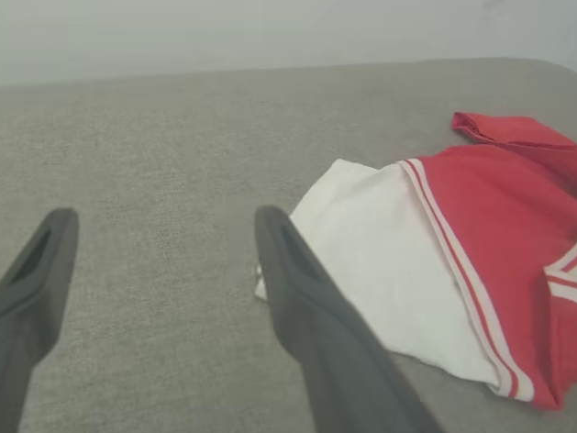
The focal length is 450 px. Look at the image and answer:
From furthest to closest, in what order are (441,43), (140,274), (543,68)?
(441,43) → (543,68) → (140,274)

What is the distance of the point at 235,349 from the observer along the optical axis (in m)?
0.22

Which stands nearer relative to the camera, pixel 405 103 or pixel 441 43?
pixel 405 103

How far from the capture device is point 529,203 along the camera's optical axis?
333 millimetres

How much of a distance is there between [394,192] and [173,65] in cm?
39.9

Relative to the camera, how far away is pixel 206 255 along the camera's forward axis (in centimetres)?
25.7

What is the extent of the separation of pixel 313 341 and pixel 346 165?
257 mm

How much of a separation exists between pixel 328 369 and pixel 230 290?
17.7 cm

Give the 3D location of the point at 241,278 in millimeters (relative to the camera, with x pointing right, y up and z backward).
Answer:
(-26, -34, -252)

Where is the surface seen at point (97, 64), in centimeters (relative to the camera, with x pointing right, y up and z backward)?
(-24.4, 19.8, -53.7)

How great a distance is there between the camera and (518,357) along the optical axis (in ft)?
0.82

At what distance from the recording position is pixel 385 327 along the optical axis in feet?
0.82

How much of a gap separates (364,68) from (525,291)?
315mm

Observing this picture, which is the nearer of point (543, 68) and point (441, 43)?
point (543, 68)

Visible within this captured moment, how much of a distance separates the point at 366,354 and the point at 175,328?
165 mm

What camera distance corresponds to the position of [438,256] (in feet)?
0.97

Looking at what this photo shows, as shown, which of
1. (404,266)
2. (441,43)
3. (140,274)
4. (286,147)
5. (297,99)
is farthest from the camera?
(441,43)

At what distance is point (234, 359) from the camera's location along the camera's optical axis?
0.719 ft

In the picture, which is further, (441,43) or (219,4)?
(441,43)

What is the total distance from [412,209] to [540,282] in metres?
0.08

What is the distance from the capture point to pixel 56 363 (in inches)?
7.55

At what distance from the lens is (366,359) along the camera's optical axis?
73mm

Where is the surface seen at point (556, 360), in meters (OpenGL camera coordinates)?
(0.123, -0.067, -0.242)
